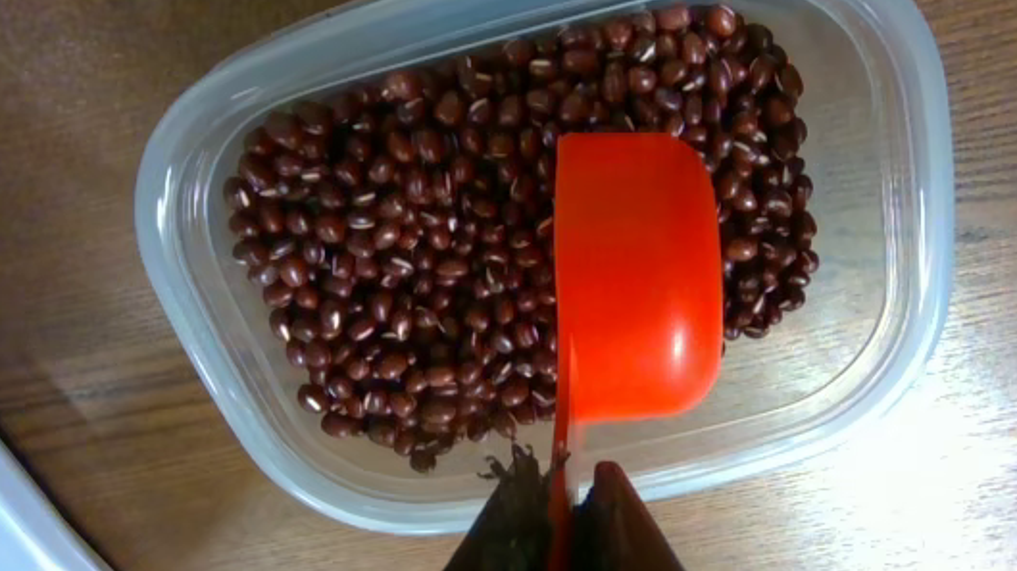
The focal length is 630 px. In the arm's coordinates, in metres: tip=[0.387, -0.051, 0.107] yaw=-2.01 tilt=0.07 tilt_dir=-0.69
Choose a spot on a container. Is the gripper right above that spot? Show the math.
Container: pixel (879, 49)
Where the gripper would land: (571, 421)
Gap right in the image ≈ 0.055 m
Gap up in the image ≈ 0.064 m
Image right, in the arm's axes = (cos(yaw), sin(yaw)) = (cos(-2.01), sin(-2.01)) = (-0.425, -0.905)
Image up, in the arm's axes = (-sin(yaw), cos(yaw)) = (0.905, -0.425)
Move = gap right · image right + gap up · image up = 0.055 · (-0.425, -0.905) + 0.064 · (0.905, -0.425) = (0.035, -0.077) m
Target = tip + move = (0.387, -0.051) + (0.035, -0.077) = (0.422, -0.128) m
Length of the move = √(0.035² + (-0.077)²) = 0.085 m
Lined up (within 0.02 m)? 0.085 ≥ 0.02, so no
